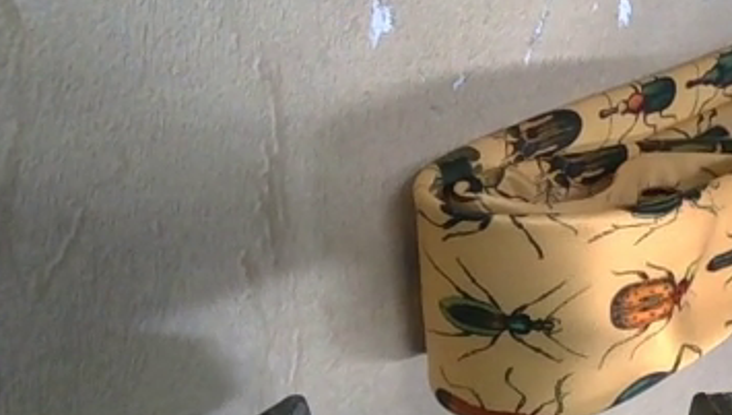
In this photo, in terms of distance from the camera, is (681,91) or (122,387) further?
(681,91)

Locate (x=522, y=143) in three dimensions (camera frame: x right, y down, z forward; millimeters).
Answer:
(33, -14, 186)

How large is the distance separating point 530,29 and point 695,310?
0.07 meters

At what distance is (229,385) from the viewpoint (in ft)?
0.53

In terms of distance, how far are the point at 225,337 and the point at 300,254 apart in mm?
19

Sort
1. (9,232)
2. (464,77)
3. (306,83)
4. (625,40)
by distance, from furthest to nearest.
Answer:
(625,40)
(464,77)
(306,83)
(9,232)

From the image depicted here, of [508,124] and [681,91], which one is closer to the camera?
[508,124]

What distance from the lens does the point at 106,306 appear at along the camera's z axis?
0.14 metres

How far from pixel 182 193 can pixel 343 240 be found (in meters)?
0.03

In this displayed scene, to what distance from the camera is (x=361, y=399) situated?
180 millimetres

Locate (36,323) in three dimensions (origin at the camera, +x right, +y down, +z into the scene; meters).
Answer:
(-0.046, 0.017, 0.139)

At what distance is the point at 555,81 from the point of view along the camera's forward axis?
0.19 metres

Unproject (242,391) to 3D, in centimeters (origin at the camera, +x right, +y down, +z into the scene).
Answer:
(-2.1, 3.2, 16.3)

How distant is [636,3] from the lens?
20.5 cm

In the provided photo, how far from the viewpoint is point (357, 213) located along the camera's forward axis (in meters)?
0.17

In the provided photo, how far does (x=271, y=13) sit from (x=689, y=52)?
12.3cm

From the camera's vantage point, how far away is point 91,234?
0.461 feet

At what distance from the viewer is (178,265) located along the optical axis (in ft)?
0.49

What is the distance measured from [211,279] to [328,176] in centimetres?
2.7

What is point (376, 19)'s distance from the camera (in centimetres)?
16.2

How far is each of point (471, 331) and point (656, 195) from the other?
0.147 feet

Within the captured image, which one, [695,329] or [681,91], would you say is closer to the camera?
[695,329]

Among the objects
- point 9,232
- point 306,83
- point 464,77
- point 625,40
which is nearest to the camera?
point 9,232
